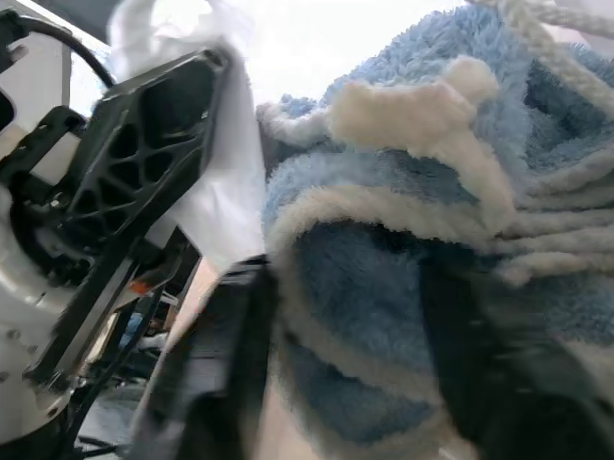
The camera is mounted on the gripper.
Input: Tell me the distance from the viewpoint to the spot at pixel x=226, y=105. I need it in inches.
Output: 4.0 inches
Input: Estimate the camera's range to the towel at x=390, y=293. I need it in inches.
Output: 3.6 inches
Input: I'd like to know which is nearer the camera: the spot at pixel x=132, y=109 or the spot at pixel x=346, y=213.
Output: the spot at pixel x=346, y=213
